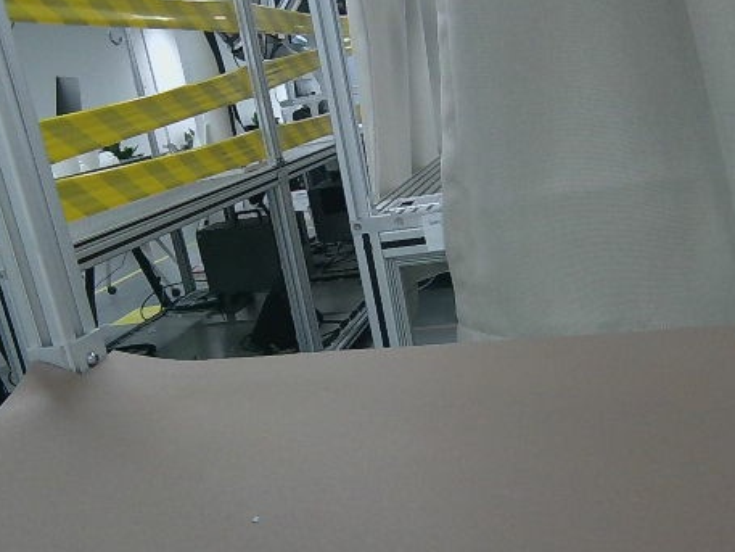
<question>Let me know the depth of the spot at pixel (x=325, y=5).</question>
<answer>102.4 cm</answer>
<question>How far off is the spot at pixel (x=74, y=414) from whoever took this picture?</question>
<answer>43.5 cm</answer>
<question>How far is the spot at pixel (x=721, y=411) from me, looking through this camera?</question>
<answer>30.5 cm</answer>
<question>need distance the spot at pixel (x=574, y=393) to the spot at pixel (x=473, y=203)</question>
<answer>68.8 cm</answer>
